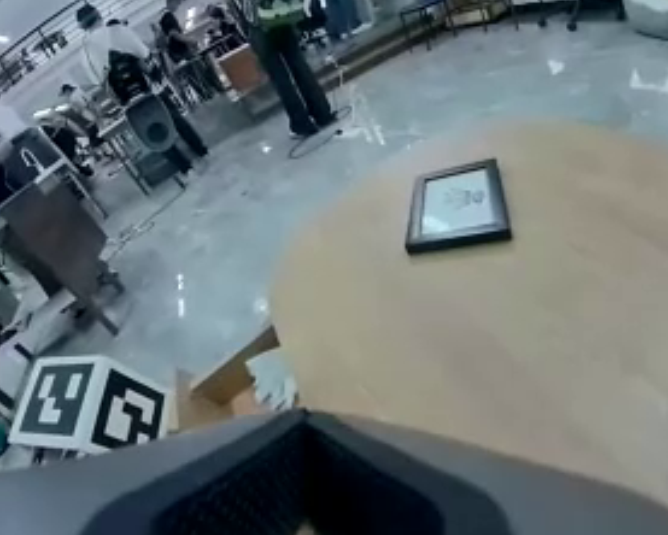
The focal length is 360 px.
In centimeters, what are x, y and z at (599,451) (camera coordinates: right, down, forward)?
(16.4, 11.6, 19.0)

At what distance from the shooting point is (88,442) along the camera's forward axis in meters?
0.175

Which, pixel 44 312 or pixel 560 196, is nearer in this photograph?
pixel 560 196

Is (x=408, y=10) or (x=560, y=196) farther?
(x=408, y=10)

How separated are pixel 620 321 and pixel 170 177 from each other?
3740 millimetres

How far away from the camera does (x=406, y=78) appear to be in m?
2.483

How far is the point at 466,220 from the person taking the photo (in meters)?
0.382

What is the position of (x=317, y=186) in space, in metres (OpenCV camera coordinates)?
(-0.080, -0.386, 1.712)

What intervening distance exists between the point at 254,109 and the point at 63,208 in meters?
2.394

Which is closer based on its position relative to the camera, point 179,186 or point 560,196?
point 560,196

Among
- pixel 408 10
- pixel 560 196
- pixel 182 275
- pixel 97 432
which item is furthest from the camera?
pixel 408 10

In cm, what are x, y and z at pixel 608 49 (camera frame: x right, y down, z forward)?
(153.8, -116.9, 155.4)

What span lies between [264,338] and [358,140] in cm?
167.5

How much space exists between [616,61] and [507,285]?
1.987 metres

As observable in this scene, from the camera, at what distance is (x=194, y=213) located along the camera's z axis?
7.221ft

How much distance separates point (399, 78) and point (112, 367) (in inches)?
113.78

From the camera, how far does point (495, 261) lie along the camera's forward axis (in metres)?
0.337

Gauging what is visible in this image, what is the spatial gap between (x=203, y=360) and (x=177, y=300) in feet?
1.540

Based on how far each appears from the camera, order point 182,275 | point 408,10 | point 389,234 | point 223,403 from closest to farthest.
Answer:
point 389,234
point 223,403
point 182,275
point 408,10

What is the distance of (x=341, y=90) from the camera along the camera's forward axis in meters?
3.015

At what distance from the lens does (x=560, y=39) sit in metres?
1.908

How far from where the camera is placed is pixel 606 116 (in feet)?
3.757

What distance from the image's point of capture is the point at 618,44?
154.8 centimetres
